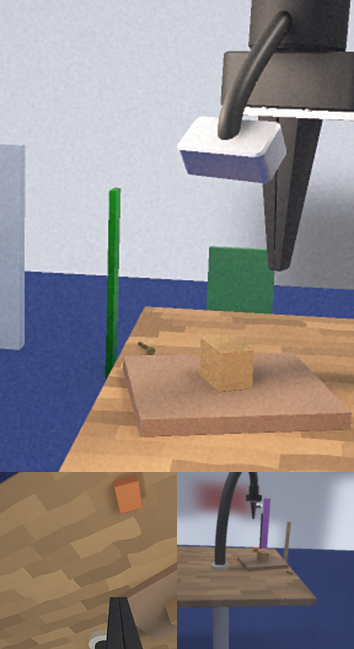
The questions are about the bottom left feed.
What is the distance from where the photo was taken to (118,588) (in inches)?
17.33

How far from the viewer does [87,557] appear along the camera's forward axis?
15.34 inches

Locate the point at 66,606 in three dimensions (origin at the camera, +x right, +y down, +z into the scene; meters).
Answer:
(-0.052, 0.111, 0.482)

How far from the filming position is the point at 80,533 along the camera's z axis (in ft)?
1.173

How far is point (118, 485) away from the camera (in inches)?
10.86

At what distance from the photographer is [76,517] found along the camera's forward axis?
0.339 metres

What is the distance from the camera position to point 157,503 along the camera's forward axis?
12.49 inches

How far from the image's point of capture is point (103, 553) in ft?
1.252

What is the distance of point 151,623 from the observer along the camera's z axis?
18.88 inches

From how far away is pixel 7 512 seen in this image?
339 millimetres
